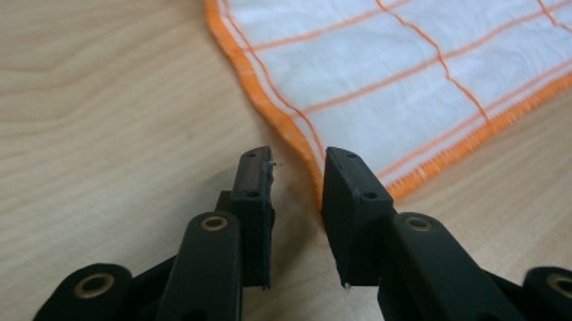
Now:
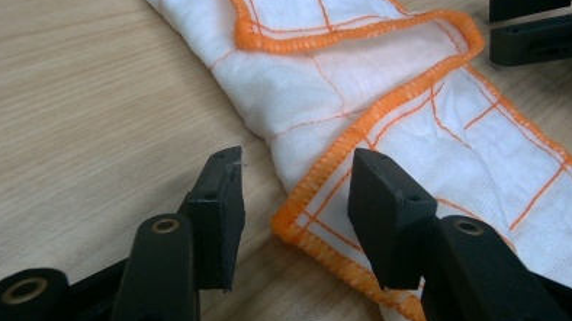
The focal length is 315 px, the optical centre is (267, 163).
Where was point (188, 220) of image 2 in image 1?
on the gripper
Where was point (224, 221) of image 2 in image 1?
on the gripper
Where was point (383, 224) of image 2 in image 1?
on the gripper
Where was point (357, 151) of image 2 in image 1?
on the gripper
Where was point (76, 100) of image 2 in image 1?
out of view
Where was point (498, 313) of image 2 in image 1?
on the gripper
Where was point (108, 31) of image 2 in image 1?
out of view
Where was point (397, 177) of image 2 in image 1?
on the gripper
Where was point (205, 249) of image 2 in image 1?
on the gripper
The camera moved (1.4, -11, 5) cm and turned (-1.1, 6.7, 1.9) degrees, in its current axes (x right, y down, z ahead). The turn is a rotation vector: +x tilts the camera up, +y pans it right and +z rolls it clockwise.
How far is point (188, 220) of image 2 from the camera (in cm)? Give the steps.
In image 1: it moves with the camera, so can't triangulate
Depth ≈ 7.0 cm
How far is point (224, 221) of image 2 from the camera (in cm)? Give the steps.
In image 1: it moves with the camera, so can't triangulate
Depth ≈ 7.3 cm
